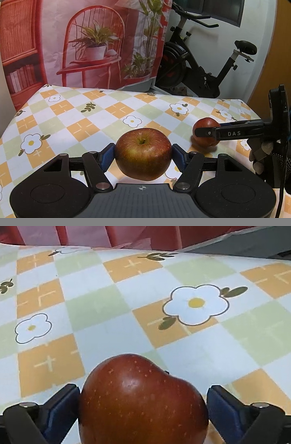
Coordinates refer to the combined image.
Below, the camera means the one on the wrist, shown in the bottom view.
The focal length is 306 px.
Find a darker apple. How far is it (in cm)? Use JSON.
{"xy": [141, 412], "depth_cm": 11.5}
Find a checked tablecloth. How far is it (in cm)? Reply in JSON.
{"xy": [266, 332], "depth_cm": 21.6}
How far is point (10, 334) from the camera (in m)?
0.286
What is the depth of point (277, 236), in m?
0.988
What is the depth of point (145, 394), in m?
0.117
